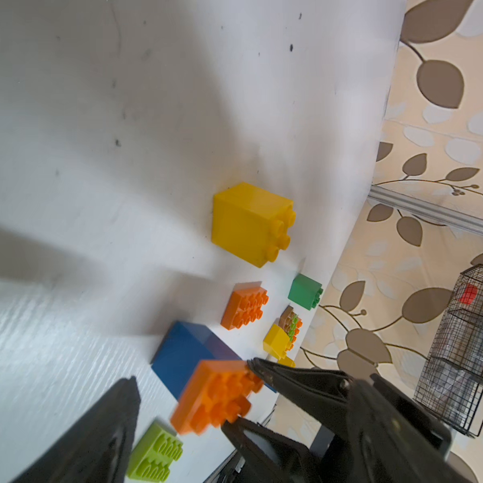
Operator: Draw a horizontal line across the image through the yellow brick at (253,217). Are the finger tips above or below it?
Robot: Below.
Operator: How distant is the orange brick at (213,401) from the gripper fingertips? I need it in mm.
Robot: Around 65 mm.
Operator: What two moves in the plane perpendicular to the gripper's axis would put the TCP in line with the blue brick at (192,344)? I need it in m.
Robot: 0.032 m to the left / 0.040 m down.
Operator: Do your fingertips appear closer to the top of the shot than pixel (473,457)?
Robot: Yes.
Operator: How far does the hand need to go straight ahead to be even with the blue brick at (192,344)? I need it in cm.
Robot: Around 5.9 cm.
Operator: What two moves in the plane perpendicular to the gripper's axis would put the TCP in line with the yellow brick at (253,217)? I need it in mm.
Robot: 5 mm to the right / 33 mm up.
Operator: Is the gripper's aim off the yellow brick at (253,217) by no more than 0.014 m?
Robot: No.
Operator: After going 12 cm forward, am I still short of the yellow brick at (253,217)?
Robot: No.
